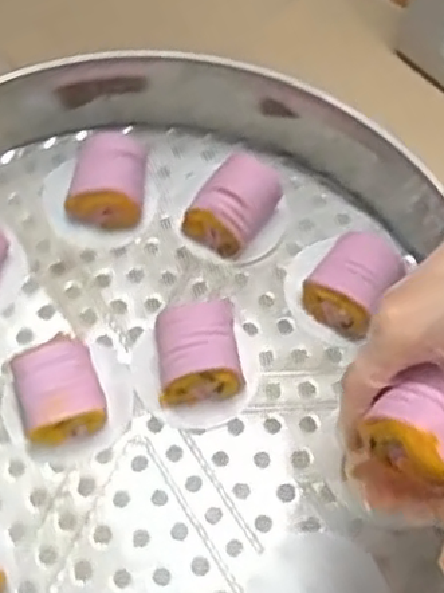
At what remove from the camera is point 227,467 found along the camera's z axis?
603 mm

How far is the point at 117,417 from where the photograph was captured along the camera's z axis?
0.609 metres

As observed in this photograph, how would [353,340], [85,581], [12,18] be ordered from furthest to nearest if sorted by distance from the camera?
[12,18], [353,340], [85,581]

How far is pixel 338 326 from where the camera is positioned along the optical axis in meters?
0.642

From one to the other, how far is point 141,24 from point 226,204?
42.81 inches

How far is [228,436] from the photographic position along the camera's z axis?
0.613 m

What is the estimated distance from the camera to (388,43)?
1.707m

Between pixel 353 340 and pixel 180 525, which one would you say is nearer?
pixel 180 525

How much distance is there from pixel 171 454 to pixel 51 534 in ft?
0.328

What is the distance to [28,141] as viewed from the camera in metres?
0.710

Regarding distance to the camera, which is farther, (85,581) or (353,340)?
(353,340)

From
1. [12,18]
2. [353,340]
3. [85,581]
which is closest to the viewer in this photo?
[85,581]

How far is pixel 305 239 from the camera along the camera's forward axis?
687 mm

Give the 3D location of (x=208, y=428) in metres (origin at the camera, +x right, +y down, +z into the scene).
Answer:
(-0.011, 0.096, 0.614)

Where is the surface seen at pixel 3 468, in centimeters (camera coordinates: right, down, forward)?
(-15.8, 12.3, 59.2)

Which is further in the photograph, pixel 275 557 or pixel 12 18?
pixel 12 18

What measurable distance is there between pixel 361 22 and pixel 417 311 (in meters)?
1.408

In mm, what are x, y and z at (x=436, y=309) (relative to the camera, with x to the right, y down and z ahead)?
(100, 5, 394)

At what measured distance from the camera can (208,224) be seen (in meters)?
0.650

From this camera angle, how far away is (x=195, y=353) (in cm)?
58.6

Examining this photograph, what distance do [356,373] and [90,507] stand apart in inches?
9.82

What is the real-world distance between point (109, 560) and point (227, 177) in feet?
0.999

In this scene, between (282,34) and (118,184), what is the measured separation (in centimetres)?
108.8
